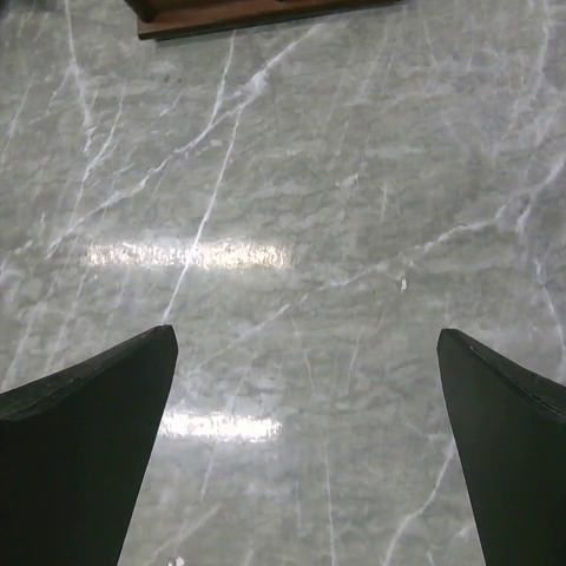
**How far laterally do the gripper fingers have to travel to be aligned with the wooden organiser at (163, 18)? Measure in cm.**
left: 11.3cm

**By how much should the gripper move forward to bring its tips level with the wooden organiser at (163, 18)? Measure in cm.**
28.3cm

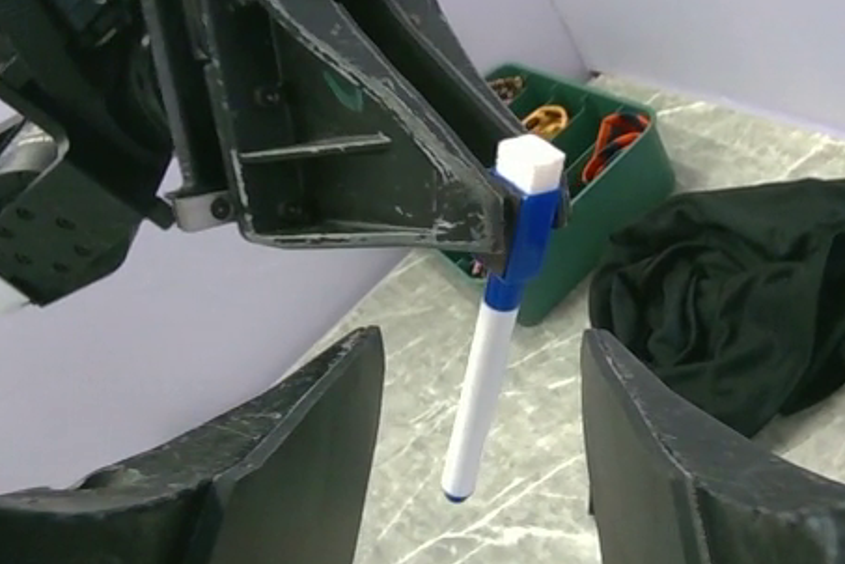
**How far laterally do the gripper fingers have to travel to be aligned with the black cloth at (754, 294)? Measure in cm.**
right: 18.1cm

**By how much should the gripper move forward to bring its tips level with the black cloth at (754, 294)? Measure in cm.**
23.2cm

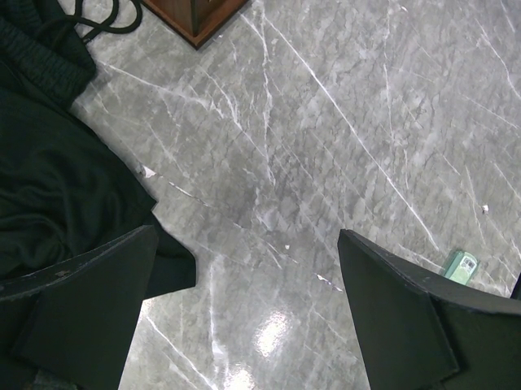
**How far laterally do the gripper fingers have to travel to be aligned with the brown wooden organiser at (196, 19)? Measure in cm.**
left: 5.8cm

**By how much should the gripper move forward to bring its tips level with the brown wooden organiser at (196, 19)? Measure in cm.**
24.4cm

